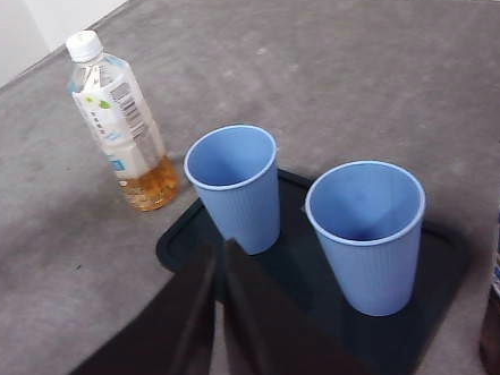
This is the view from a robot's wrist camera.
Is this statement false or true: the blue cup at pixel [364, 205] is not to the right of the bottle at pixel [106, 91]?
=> false
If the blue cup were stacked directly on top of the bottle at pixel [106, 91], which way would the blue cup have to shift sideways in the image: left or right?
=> left
